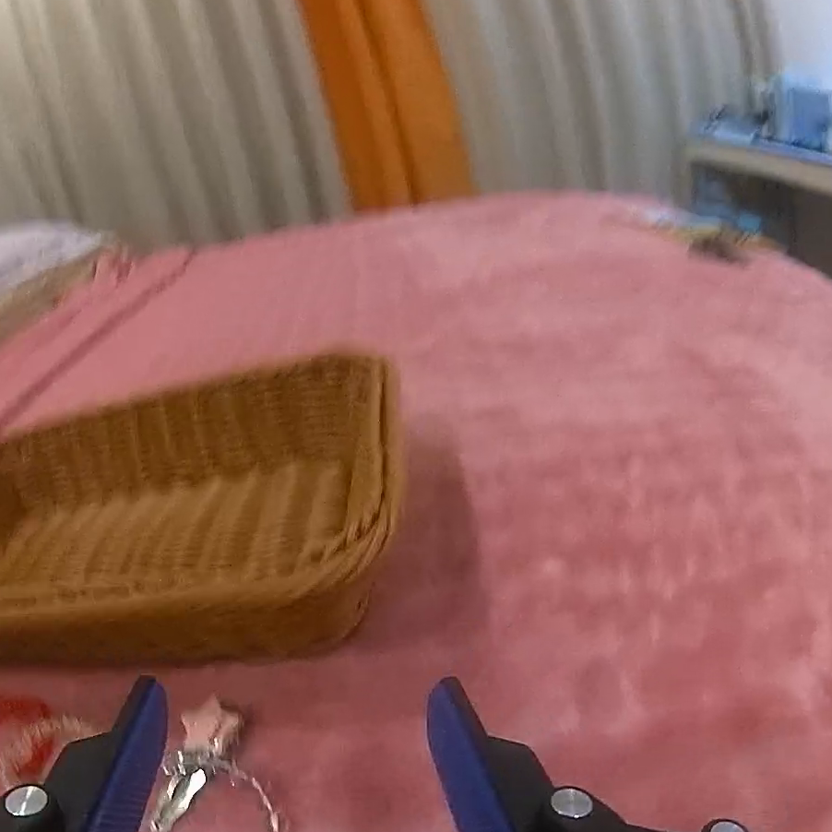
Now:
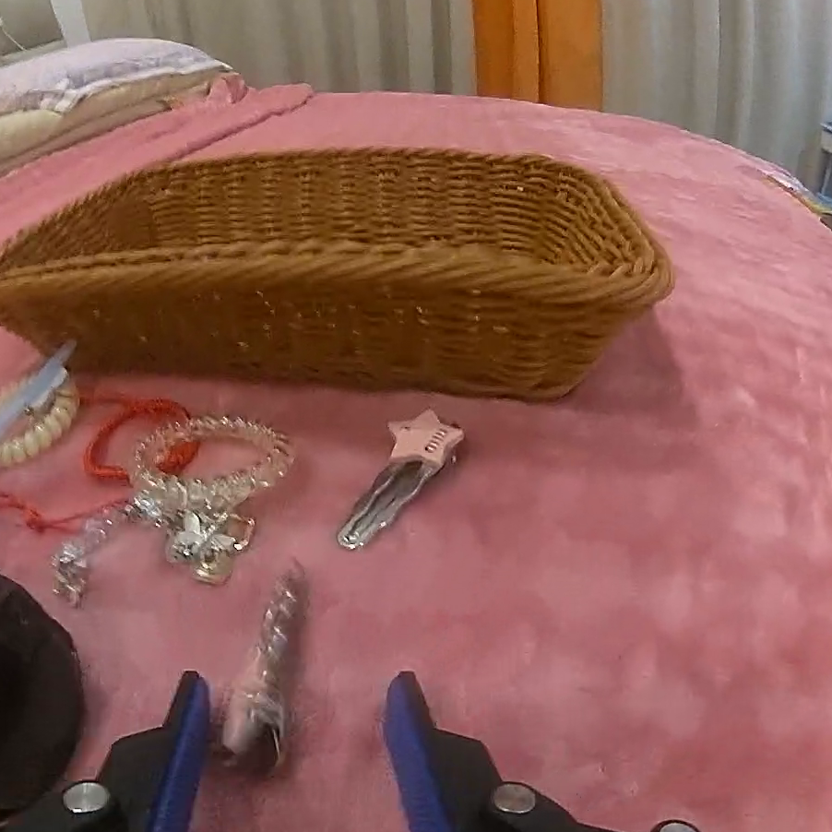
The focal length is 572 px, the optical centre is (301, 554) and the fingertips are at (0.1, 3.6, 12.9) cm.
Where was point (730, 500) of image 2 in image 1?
[513, 710]
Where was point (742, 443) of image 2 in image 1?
[540, 631]
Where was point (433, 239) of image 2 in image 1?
[251, 466]
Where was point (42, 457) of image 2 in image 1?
out of view
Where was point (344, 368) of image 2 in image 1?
[156, 653]
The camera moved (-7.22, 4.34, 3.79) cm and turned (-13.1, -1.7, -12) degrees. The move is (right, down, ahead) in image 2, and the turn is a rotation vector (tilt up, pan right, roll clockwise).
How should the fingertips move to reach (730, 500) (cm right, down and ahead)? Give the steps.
In image 1: (513, 710)
Lens distortion: too large to triangulate
Estimated depth ≈ 14.8 cm
Right of the camera ≈ 14.1 cm
Down from the camera ≈ -1.8 cm
From the fingertips = (right, down, depth) − fingertips = (14.1, -1.8, 14.8) − (0.1, 3.6, 12.9) = (14.0, -5.4, 1.9) cm
Would the fingertips close on that exact spot? no
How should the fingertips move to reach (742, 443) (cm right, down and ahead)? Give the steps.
In image 1: (540, 631)
Lens distortion: too large to triangulate
Estimated depth ≈ 16.4 cm
Right of the camera ≈ 16.6 cm
Down from the camera ≈ -4.2 cm
From the fingertips = (right, down, depth) − fingertips = (16.6, -4.2, 16.4) − (0.1, 3.6, 12.9) = (16.5, -7.8, 3.5) cm
Would the fingertips close on that exact spot? no
